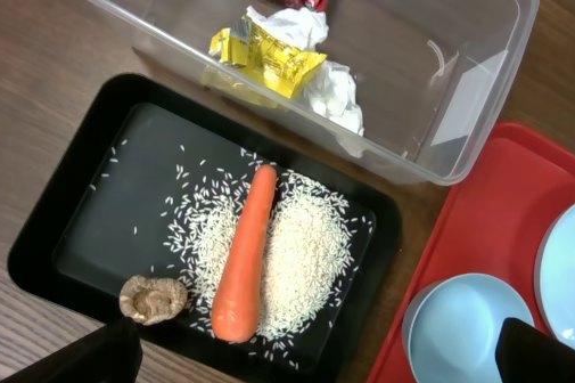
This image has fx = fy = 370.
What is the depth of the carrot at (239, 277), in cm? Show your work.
Physical size ≈ 13.4 cm
Opposite edges: (231, 341), (253, 179)
Size in the image = √((253 - 231)² + (341 - 179)²) = 163 px
Depth = focal length · physical size / size in the image = 370 · 13.4 / 163 = 30.4 cm
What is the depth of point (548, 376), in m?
0.075
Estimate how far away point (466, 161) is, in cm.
27.0
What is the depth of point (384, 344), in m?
0.340
